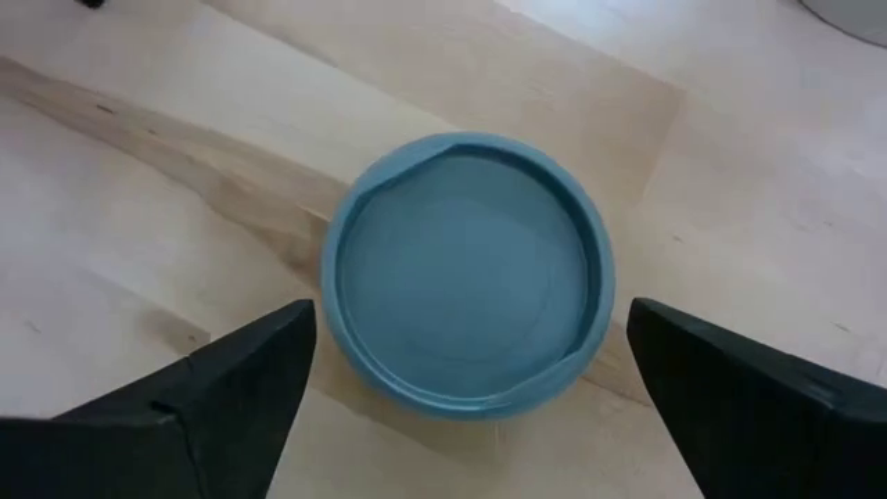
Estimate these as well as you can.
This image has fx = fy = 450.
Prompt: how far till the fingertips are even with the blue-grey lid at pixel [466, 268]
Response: 0.7 centimeters

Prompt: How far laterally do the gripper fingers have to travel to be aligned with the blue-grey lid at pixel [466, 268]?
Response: left: 0.4 centimeters

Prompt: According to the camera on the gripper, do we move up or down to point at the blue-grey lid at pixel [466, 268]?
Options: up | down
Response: up

